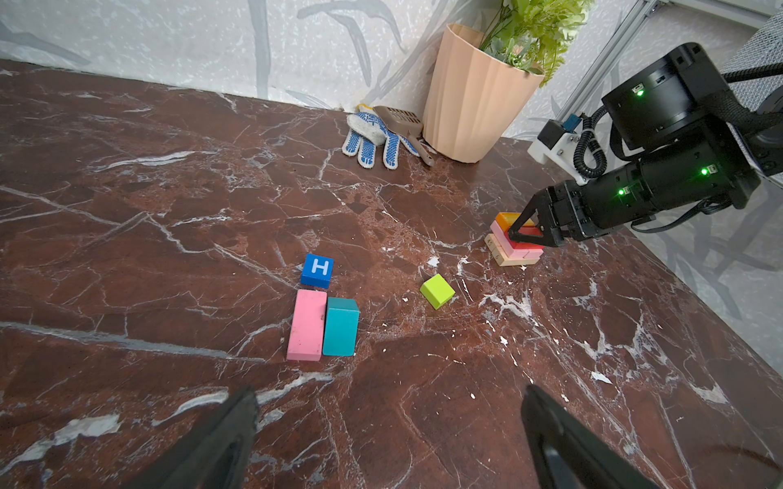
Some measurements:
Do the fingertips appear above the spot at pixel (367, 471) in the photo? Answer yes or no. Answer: yes
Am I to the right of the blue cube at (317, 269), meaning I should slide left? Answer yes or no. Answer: yes
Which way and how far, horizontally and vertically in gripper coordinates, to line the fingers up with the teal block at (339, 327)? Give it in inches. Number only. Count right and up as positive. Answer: -2, -4
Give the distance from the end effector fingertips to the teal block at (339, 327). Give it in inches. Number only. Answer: 7
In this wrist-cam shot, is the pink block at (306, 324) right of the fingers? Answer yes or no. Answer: no
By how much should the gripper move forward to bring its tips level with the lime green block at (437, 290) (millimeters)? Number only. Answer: 209
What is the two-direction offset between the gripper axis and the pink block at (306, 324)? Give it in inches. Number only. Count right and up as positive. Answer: -3, -4
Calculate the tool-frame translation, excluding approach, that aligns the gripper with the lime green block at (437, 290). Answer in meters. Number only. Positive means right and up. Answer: 0.06, -0.11
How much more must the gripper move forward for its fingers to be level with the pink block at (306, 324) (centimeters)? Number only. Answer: 14
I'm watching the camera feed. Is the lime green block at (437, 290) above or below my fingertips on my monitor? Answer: above
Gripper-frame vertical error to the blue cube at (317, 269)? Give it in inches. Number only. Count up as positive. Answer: -3
